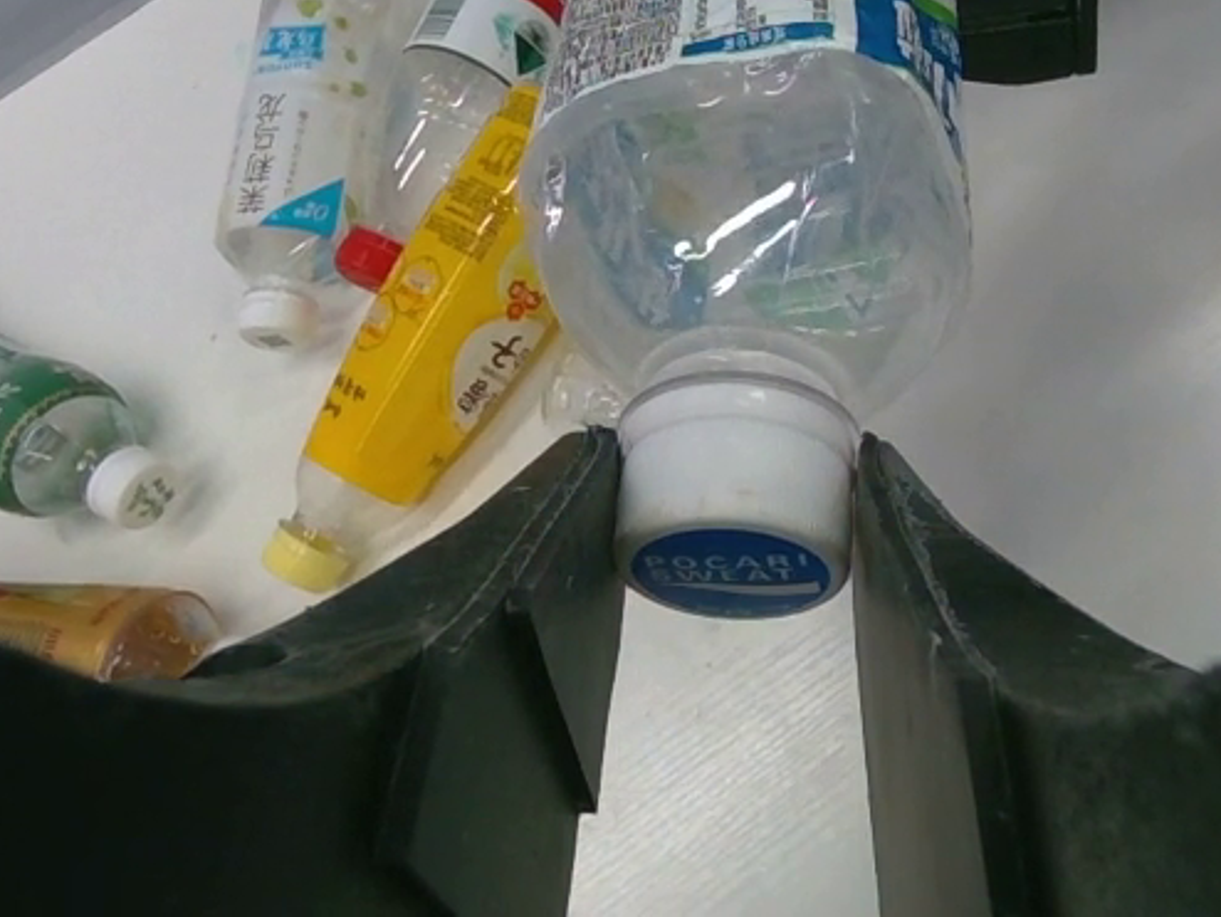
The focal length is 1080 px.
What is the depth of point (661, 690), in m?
0.398
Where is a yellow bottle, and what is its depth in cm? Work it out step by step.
Location: (453, 329)
Edge pixels: (371, 309), (502, 397)
Size in the image = sqrt((502 - 371)^2 + (397 - 309)^2) = 158 px
Physical size: about 6.1 cm
Depth = focal length * physical size / size in the image = 1080 * 6.1 / 158 = 41.7 cm
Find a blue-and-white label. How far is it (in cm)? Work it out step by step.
Location: (715, 572)
Edge pixels: (629, 573), (834, 573)
Size in the image = 834 - 629 = 205 px
Physical size: about 2.6 cm
Depth = focal length * physical size / size in the image = 1080 * 2.6 / 205 = 13.7 cm
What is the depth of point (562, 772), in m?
0.105
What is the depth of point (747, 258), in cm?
14.7
